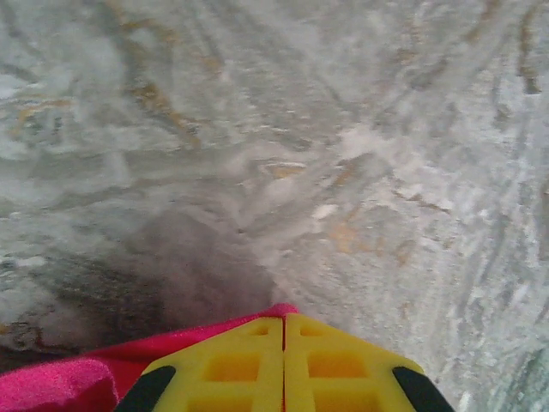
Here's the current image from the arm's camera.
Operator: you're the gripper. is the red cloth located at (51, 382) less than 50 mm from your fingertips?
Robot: no
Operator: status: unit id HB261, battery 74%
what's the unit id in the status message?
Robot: HB261
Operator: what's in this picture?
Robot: a yellow gripper holding a bright pinkish-red cloth over a grey, marbled stone-like surface with brownish patches.
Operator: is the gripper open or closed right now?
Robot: it's closed, with the two fingers together.
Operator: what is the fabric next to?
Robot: the pinkish-red cloth is next to the yellow gripper fingers.
